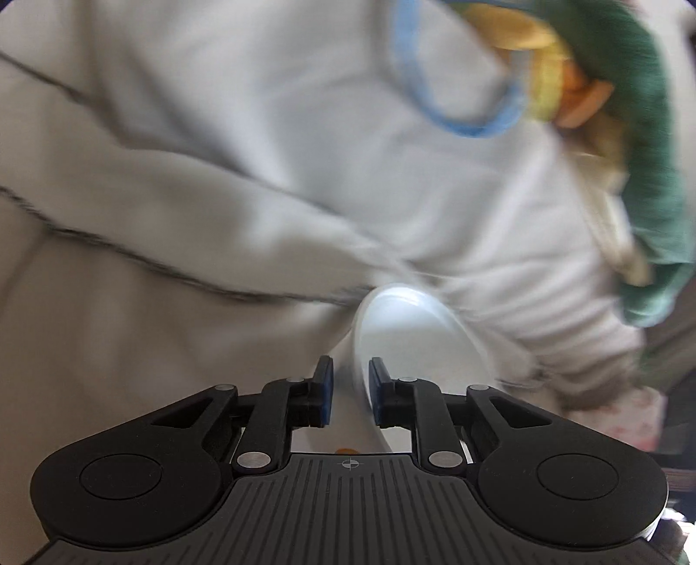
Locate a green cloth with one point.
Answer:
[653,152]

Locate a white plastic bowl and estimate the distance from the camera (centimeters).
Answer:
[413, 339], 19.8 centimeters

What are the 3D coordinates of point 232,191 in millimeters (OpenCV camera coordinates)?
(-107, -88, 275)

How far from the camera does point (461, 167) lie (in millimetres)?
313

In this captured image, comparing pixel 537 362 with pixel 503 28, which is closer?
pixel 503 28

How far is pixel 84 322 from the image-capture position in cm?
16.9

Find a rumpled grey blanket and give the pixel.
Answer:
(218, 174)

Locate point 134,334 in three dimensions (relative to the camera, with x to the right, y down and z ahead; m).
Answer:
(-0.151, 0.033, 0.190)

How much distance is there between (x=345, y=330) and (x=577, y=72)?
0.398 metres

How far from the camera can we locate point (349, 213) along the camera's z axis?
14.05 inches

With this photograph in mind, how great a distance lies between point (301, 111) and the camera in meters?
0.274

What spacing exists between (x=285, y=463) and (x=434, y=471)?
0.103 ft

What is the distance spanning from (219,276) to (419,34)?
0.919 feet

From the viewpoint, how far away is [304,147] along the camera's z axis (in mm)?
302

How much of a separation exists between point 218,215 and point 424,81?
0.228 metres

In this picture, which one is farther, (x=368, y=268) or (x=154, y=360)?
(x=368, y=268)

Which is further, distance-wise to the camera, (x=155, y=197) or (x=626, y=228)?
(x=626, y=228)

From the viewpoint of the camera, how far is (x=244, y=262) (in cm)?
27.5

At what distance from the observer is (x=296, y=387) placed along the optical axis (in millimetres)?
100

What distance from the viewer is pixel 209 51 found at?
0.676 feet
